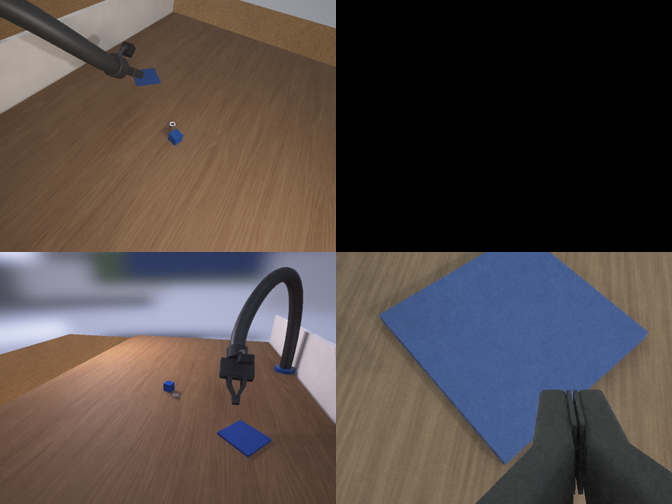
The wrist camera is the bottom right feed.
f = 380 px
<question>to point at the tile @ [511, 337] how must the gripper move in left right and up down</question>
<answer>Left 24 millimeters, then up 1 millimeter.</answer>
<question>How far is it, along the gripper's heading, from the fingertips to the tile @ [511, 337]?</question>
<answer>Approx. 83 millimeters.</answer>
